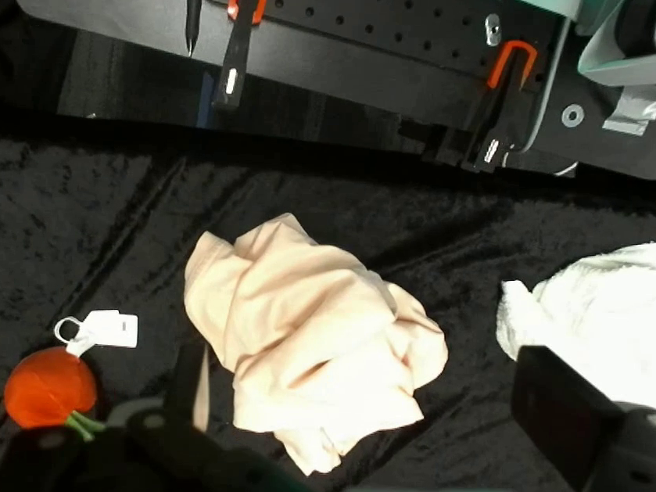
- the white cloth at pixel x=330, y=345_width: 18.2 cm.
